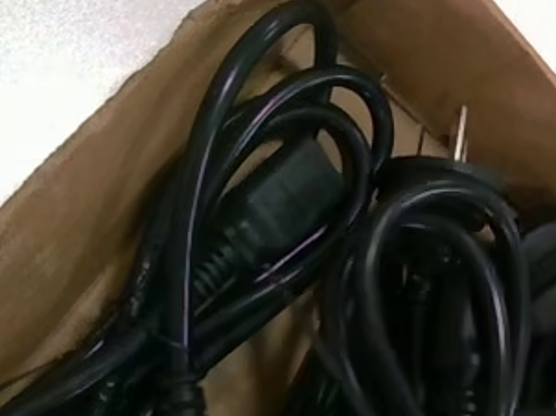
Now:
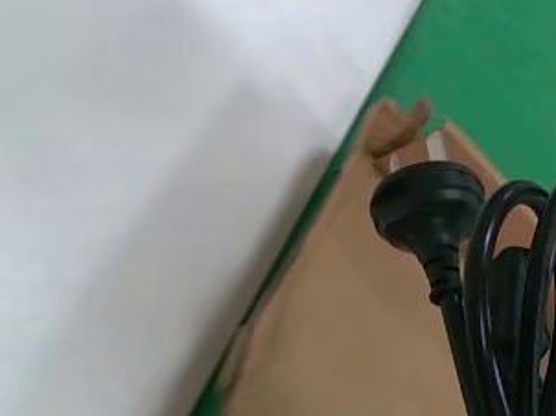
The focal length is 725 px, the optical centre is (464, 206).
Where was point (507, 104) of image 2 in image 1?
out of view
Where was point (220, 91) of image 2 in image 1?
out of view
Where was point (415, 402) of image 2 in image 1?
out of view
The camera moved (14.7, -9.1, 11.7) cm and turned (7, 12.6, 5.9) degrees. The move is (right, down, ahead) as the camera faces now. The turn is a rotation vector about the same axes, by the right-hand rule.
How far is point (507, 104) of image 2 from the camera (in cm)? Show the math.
Same point in image 1: out of view, so can't triangulate
Depth by eye ≈ 49.2 cm
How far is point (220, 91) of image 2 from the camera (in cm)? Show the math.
Same point in image 1: out of view, so can't triangulate
Depth by eye ≈ 32.9 cm
